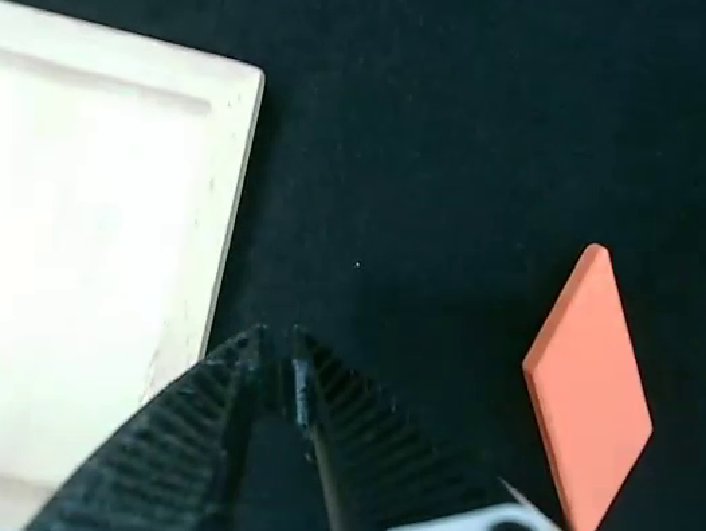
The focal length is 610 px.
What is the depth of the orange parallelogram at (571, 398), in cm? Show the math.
True size ≈ 2.6 cm
Endpoints: (534, 408), (640, 381)
Apparent size = √((640 − 534)² + (408 − 381)²) = 109 px
Depth = focal length × true size / apparent size = 610 × 2.6 / 109 = 14.6 cm
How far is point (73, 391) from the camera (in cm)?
15.2
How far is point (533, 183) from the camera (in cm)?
15.0
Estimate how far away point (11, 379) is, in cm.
15.2
